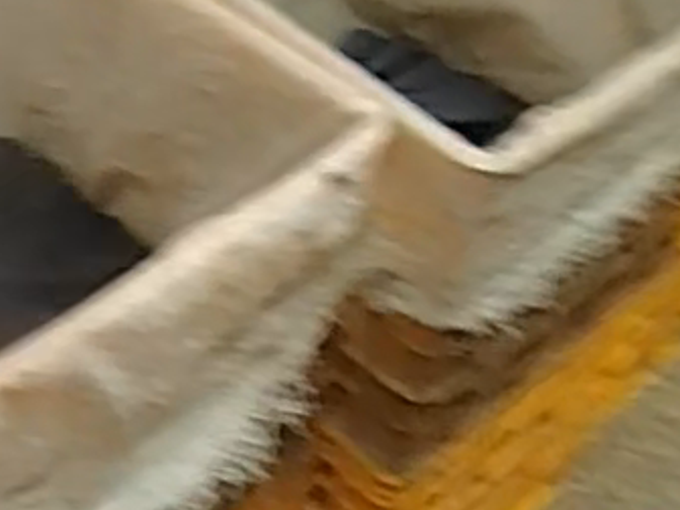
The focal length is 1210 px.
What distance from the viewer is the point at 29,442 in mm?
722

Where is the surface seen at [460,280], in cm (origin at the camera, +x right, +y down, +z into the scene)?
(8.5, 1.8, 92.4)

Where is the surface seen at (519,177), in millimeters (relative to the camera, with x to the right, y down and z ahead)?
(118, -54, 851)

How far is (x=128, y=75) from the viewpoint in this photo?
1.05 m

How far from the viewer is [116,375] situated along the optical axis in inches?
29.05

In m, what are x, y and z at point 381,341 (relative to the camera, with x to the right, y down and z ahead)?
(0.031, 0.073, 1.052)

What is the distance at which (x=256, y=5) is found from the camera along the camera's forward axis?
36.52 inches

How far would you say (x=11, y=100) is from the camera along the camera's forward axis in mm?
1208

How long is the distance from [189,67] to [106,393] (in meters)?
0.33

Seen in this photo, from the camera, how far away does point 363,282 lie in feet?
3.21

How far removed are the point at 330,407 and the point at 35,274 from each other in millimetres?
305

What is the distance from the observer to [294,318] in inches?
34.68

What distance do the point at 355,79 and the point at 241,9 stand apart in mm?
117

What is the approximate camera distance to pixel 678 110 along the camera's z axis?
3.456ft

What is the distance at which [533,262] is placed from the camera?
0.97 meters
